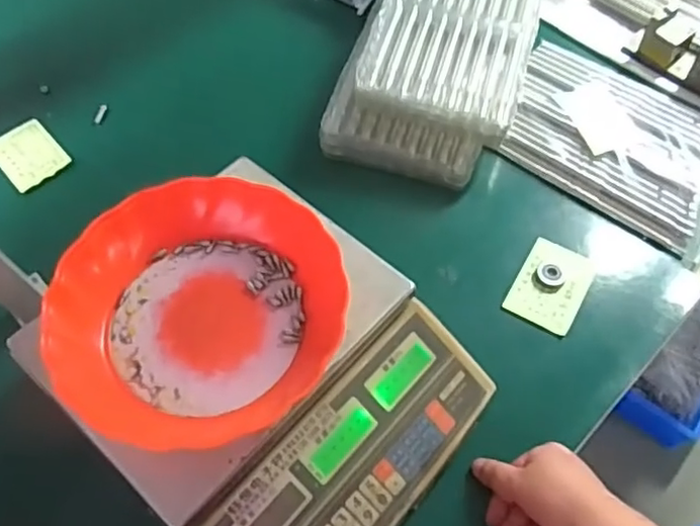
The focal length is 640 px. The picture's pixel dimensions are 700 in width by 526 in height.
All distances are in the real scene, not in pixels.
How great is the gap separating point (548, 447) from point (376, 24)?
47.1 cm

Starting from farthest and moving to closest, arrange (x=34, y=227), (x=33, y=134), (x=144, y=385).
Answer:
(x=33, y=134), (x=34, y=227), (x=144, y=385)

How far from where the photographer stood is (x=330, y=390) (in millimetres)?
492

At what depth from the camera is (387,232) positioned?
67.1 cm

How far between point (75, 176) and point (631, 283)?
0.597m

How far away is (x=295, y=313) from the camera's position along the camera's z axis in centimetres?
49.6

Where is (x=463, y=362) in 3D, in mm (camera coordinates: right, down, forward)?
(95, 83, 538)

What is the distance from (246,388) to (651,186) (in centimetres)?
47.7

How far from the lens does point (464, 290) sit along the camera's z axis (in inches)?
25.01

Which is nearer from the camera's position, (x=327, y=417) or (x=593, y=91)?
(x=327, y=417)

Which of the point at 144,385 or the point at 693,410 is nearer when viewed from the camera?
the point at 144,385

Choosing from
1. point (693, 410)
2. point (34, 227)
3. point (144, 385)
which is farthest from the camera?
point (693, 410)

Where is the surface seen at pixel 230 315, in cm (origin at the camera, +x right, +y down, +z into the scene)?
(-9.2, 4.0, 49.2)

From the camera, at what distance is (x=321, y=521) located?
475 mm

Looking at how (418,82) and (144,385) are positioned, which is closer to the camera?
(144,385)

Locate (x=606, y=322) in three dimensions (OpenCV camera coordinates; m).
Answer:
(0.247, 0.057, 0.620)

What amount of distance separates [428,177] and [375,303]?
0.227 metres

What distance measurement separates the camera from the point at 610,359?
0.602 m

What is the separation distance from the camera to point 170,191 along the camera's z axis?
0.495 m

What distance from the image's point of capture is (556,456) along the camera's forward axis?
0.506 m

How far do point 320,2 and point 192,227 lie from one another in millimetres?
478

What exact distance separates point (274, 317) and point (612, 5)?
655mm

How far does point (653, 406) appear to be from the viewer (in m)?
1.231
